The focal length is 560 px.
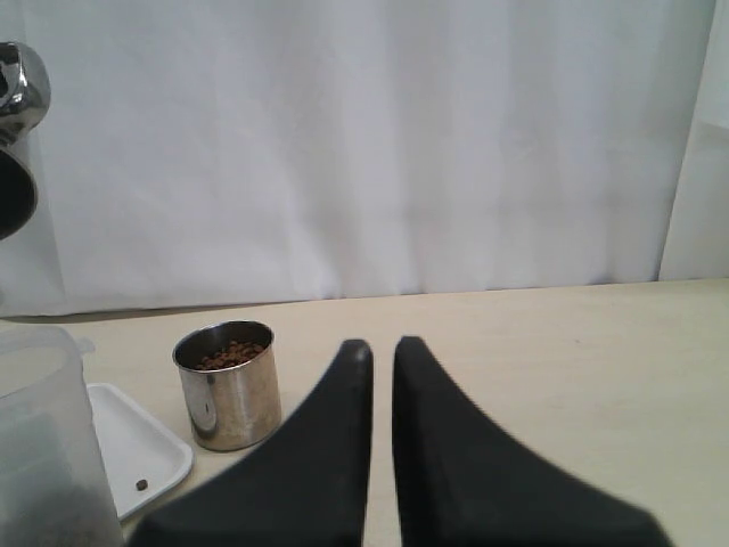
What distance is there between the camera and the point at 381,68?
0.65 meters

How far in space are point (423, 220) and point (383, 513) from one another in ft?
1.29

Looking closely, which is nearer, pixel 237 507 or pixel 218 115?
pixel 237 507

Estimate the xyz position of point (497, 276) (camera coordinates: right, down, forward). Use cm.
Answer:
(17.9, 3.4, 74.9)

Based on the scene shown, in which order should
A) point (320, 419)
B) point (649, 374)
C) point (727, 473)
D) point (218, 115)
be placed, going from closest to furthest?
point (320, 419) → point (727, 473) → point (649, 374) → point (218, 115)

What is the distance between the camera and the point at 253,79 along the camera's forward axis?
650 mm

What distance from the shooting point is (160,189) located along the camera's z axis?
2.295ft

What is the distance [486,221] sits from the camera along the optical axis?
2.358ft

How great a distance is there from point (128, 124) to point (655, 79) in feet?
2.03

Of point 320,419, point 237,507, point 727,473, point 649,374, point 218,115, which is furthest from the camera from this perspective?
point 218,115

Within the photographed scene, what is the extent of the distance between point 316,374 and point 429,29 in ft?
1.31

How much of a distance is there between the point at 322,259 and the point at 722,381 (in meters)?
0.45

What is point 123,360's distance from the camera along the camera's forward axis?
62.7 centimetres

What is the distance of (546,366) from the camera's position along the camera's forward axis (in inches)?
22.43

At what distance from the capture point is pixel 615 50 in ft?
2.11

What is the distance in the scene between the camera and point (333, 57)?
641mm

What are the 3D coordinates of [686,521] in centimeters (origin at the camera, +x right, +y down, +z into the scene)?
(21.7, 18.2, 38.0)

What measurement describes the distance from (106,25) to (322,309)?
16.16 inches

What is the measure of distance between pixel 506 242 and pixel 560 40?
0.25 meters

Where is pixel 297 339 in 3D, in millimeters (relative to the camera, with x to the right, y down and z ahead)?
(-76, 102, 651)

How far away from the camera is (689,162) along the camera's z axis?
688 millimetres

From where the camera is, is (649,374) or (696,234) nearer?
(649,374)

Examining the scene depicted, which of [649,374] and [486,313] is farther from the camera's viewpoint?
[486,313]
